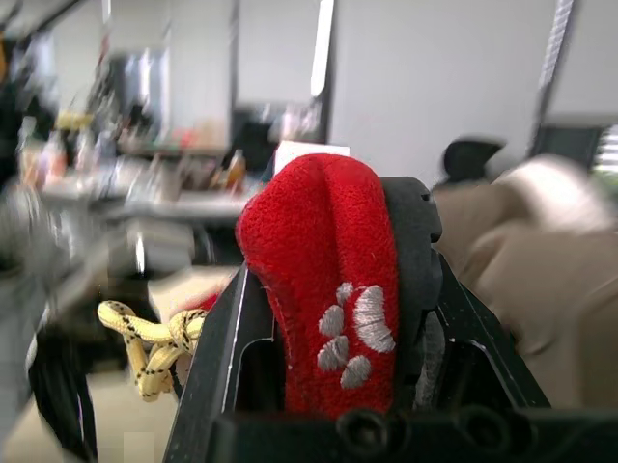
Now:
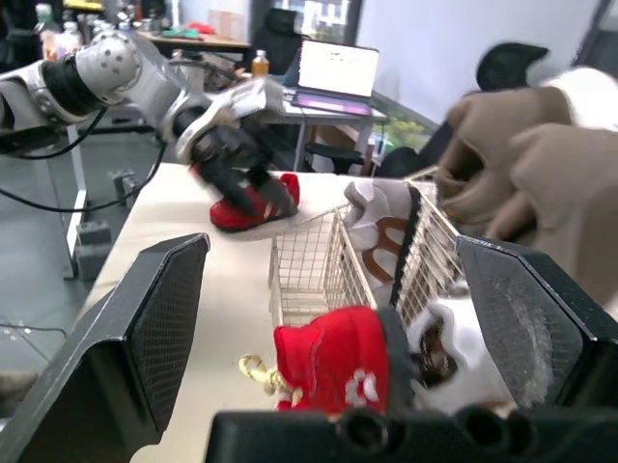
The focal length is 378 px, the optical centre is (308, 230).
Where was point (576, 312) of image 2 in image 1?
on the gripper
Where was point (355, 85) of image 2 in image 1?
hidden
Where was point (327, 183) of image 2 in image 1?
hidden
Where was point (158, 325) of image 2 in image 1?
on the gripper
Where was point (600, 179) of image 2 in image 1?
[585, 288]
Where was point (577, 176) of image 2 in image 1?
[558, 284]
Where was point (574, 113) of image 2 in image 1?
[539, 206]
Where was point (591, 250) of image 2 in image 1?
[595, 378]
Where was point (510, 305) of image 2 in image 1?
on the gripper
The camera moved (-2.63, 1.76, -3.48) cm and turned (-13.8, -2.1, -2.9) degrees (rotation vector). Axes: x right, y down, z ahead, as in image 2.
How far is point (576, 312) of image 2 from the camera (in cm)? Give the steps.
Same point in image 1: it moves with the camera, so can't triangulate
Estimated depth ≈ 6.3 cm
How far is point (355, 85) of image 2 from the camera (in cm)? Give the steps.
Same point in image 1: hidden, so can't triangulate
Estimated depth ≈ 164.3 cm
